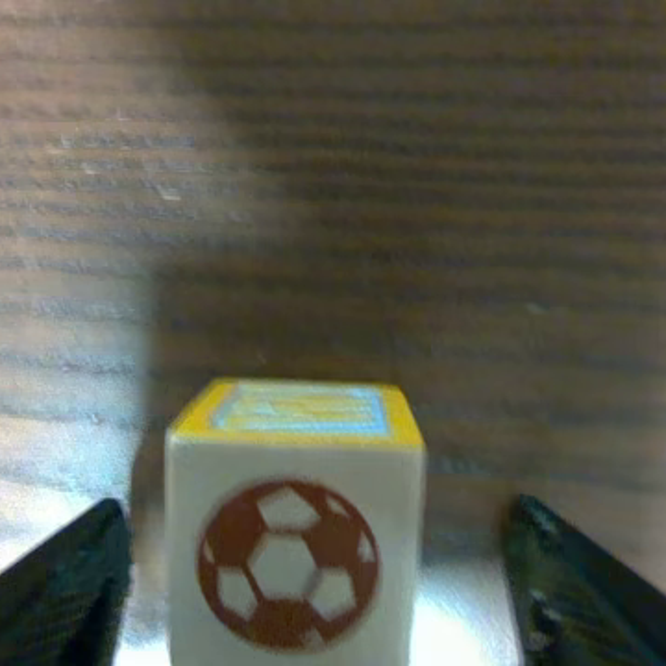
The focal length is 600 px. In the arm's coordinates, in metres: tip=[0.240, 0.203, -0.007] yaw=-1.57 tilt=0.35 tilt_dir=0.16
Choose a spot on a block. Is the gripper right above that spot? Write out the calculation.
Block: at (295, 454)
Going straight down, the gripper lands at: (305, 550)
Offset right in the picture ≈ 0.000 m
Offset up in the picture ≈ 0.023 m
Picture right, in the arm's axes = (cos(yaw), sin(yaw)) = (cos(-1.57), sin(-1.57)) = (0.001, -1.000)
Picture up, in the arm's axes = (-sin(yaw), cos(yaw)) = (1.000, 0.001)
Move = offset right × picture right + offset up × picture up = 0.000 × (0.001, -1.000) + 0.023 × (1.000, 0.001) = (0.023, 0.000) m
Target = tip + move = (0.240, 0.203) + (0.023, 0.000) = (0.263, 0.203) m
Distance to move = √(0.023² + 0.000²) = 0.023 m
Lined up (within 0.02 m)? 0.023 ≥ 0.02, so no
